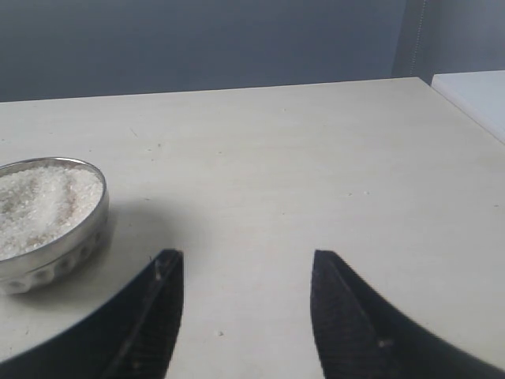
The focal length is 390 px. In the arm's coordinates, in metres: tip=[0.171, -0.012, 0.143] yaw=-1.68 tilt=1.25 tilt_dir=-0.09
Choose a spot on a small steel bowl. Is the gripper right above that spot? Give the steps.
Small steel bowl: pixel (27, 272)
Spot straight below the gripper: below the image
Gap right in the image: about -0.164 m
Gap up in the image: about 0.102 m
Image right, in the arm's axes = (cos(yaw), sin(yaw)) = (cos(-1.68), sin(-1.68)) = (-0.109, -0.994)
Image up, in the arm's axes = (-sin(yaw), cos(yaw)) = (0.994, -0.109)
Move = gap right * image right + gap up * image up = -0.164 * (-0.109, -0.994) + 0.102 * (0.994, -0.109) = (0.119, 0.152) m
New position = tip + move = (0.171, -0.012) + (0.119, 0.152) = (0.290, 0.140) m
Length of the move = sqrt(0.119^2 + 0.152^2) = 0.193 m
Lined up (within 0.02 m)? 0.193 >= 0.02, so no
